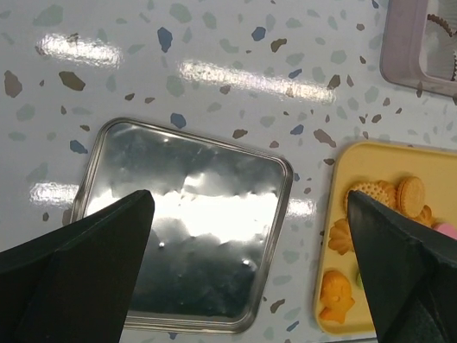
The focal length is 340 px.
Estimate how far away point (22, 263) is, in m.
0.071
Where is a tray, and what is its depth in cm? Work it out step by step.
Location: (220, 193)
Edges: (148, 329), (198, 136)
Apparent size = √((198 - 148)² + (329 - 136)²) = 199 px
Real size ≈ 18.7 cm
Distance from the camera = focal length · real size / apparent size = 340 · 18.7 / 199 = 31.9 cm
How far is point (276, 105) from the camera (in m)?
0.339
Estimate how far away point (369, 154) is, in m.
0.379
